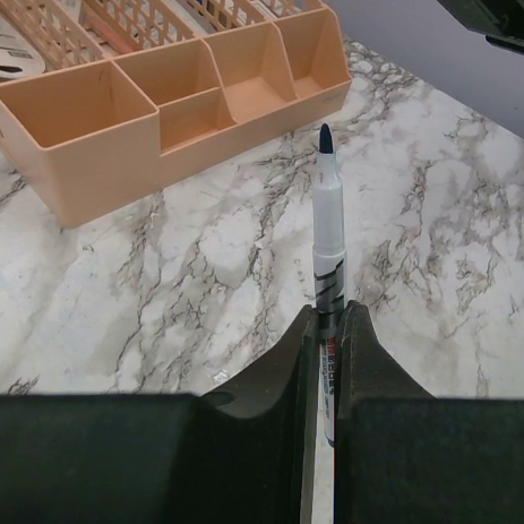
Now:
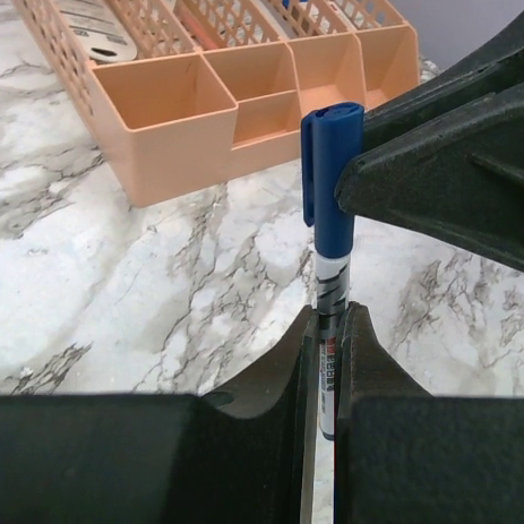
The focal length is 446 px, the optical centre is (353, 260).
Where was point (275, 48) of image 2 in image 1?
[191, 45]
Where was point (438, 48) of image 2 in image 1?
[362, 27]
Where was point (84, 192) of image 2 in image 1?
[7, 220]
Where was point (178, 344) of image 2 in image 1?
[132, 362]
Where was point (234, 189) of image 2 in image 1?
[171, 196]
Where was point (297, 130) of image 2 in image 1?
[228, 128]
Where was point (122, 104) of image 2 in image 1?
[34, 122]
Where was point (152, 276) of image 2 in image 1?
[95, 297]
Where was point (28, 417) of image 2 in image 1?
on the gripper
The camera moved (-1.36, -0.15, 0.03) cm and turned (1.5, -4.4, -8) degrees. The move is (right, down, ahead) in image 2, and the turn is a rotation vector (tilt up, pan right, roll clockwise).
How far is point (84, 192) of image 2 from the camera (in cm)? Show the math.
In image 1: (7, 220)
Lens distortion: too large to triangulate
Estimated depth ≈ 35.1 cm
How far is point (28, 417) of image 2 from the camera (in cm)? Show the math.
In image 1: it moves with the camera, so can't triangulate
Estimated depth ≈ 3.3 cm
